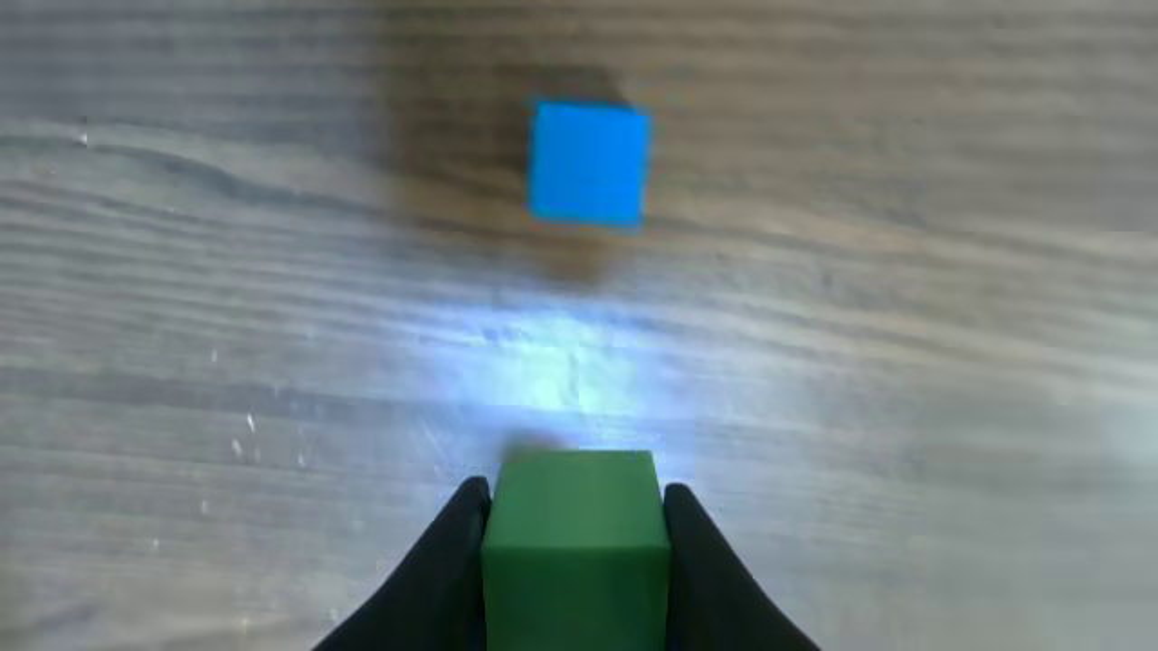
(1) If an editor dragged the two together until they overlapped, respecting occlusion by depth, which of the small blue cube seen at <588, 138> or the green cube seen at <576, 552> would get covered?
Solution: the small blue cube
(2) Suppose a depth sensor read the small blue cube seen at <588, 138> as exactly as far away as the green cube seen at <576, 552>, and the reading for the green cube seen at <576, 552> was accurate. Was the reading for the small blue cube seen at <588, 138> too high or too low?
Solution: too low
